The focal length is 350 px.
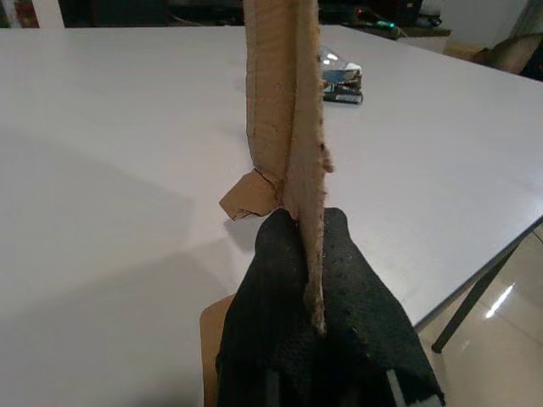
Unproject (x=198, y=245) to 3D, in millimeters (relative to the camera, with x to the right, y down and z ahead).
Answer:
(-42, 24, 194)

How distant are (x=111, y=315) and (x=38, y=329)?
0.092 ft

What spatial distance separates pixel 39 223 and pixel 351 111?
31.8cm

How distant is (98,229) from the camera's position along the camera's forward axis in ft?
0.64

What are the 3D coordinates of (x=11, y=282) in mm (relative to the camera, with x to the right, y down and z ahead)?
(-123, 37, 161)

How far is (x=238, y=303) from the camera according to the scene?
69 mm

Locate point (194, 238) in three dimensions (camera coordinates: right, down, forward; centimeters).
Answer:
(-4.6, 2.1, 19.8)

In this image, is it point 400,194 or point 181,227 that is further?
point 400,194

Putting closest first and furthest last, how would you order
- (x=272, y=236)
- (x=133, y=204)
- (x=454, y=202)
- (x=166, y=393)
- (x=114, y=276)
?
(x=272, y=236) → (x=166, y=393) → (x=114, y=276) → (x=133, y=204) → (x=454, y=202)

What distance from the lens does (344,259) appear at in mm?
71

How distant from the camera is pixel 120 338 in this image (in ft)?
0.47

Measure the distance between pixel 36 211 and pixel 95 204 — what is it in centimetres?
3.1

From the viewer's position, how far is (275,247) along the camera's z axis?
7.6 centimetres

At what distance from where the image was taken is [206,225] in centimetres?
20.8

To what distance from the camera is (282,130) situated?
123 millimetres

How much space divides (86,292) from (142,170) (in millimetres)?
110

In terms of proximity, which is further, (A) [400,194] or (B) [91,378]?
(A) [400,194]

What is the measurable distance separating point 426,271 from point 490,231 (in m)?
0.08

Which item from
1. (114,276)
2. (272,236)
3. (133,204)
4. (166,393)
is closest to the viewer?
(272,236)

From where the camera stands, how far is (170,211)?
0.22 meters

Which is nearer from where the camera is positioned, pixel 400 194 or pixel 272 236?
pixel 272 236

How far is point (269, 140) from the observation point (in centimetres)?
13.0
